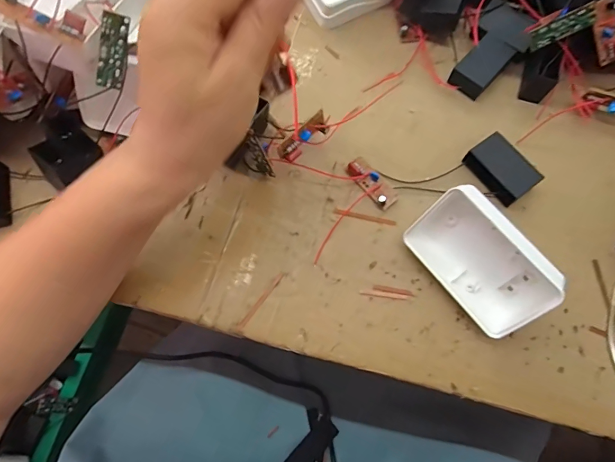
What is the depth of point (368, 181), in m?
0.297
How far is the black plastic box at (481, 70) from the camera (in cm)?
32.9
